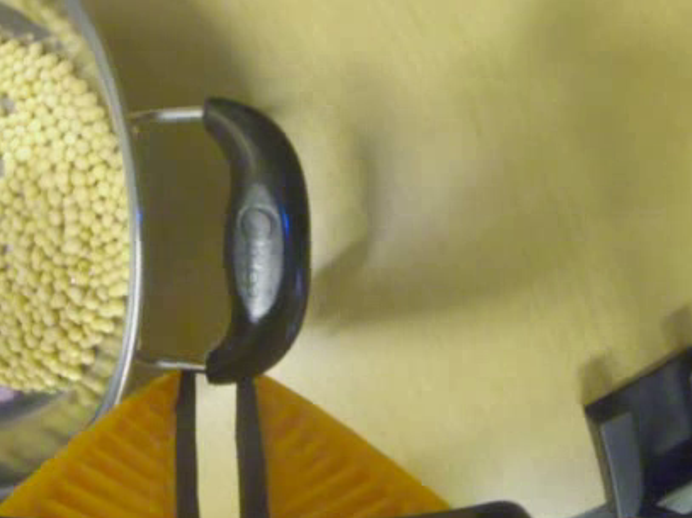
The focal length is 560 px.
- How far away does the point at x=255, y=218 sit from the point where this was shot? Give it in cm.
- Somewhere near 12.1cm.
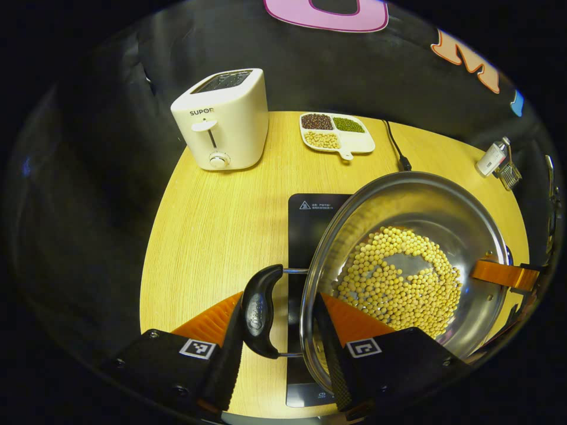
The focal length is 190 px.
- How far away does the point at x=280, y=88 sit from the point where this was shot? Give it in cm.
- Somewhere near 37.2cm.
